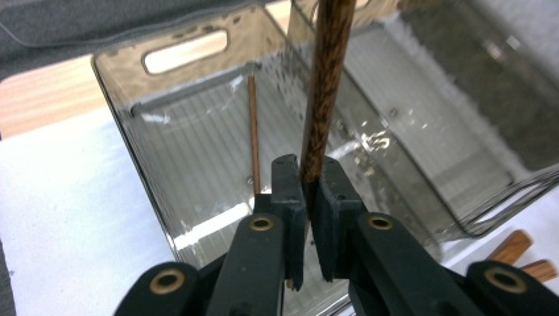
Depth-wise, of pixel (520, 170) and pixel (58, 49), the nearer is pixel (520, 170).
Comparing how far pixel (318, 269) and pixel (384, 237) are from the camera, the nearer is pixel (384, 237).
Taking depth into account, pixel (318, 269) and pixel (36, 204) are 25.2 centimeters apart.
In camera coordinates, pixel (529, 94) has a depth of 26.6 centimeters.
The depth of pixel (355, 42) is 36.0 centimeters.
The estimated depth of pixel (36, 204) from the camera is 24.7 centimeters.
